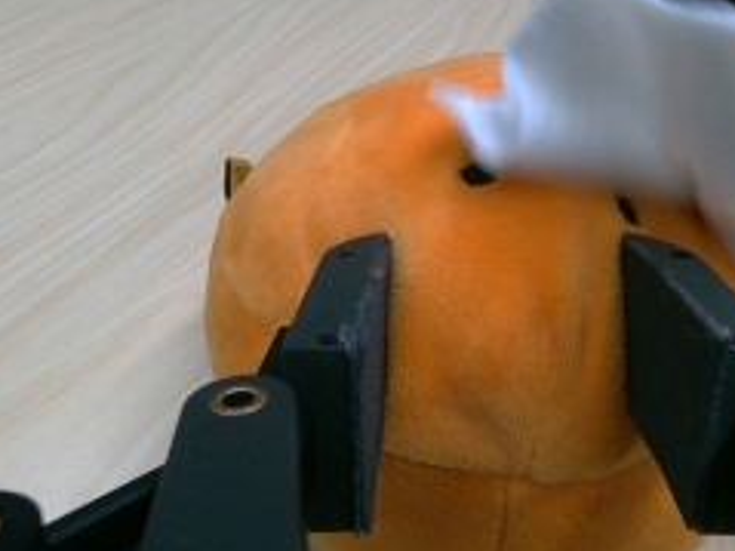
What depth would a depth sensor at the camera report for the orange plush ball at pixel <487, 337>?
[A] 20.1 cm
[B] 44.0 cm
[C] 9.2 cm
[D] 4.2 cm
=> C
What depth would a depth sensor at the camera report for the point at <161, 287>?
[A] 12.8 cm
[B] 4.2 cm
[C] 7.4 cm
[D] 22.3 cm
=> D
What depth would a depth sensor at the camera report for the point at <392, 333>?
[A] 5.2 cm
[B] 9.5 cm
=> B
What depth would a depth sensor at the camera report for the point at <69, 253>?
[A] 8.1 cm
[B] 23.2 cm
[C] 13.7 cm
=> B
